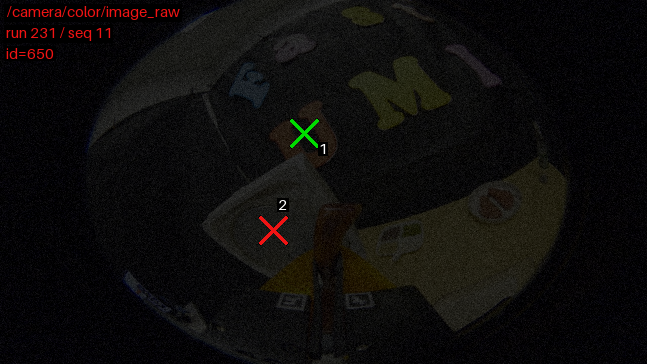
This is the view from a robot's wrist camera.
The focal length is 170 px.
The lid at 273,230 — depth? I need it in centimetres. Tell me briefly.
The distance from the camera to the lid at 273,230 is 21.6 centimetres.
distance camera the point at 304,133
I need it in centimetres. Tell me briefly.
Along the camera's viewing axis, the point at 304,133 is 70.9 centimetres out.
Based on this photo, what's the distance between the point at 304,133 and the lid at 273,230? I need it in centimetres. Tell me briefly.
The lid at 273,230 lies at a distance from the point at 304,133 of about 60.5 centimetres.
